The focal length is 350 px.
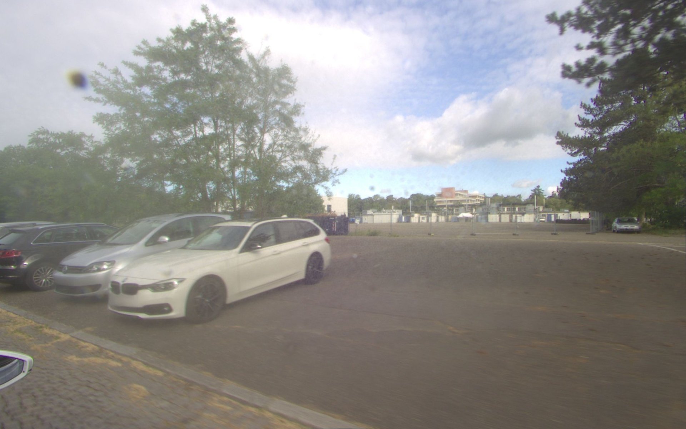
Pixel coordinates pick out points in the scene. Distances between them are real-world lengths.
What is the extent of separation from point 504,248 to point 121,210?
14.2 metres

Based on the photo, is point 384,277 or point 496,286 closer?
point 496,286

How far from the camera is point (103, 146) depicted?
14.1 meters

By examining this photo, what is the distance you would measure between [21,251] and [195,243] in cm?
433

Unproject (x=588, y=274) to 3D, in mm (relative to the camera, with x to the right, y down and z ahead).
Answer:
(5453, 1143, 7801)

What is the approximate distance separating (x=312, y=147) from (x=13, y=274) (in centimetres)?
1723

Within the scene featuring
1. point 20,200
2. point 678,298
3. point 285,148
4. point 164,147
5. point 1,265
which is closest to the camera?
point 678,298

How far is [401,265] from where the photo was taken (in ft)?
31.9

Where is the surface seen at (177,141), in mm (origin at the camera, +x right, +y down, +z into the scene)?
(-7324, -3384, 15521)

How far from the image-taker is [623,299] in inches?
228

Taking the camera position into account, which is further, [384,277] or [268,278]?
[384,277]

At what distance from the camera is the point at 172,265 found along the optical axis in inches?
203

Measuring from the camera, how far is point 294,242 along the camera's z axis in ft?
23.3

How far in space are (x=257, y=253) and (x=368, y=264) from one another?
4571 mm

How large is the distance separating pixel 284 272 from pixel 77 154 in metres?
11.9

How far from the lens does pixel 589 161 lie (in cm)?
3978

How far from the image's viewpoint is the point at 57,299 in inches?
273

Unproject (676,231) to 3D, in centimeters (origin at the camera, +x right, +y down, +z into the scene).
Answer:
(2754, 86, 2899)

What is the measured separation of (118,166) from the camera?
1507 cm

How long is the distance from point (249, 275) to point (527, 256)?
28.9 feet

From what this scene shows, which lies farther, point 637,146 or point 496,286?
point 637,146

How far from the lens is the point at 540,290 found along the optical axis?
654 cm

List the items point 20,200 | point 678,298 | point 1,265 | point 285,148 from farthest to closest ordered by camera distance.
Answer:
1. point 20,200
2. point 285,148
3. point 1,265
4. point 678,298
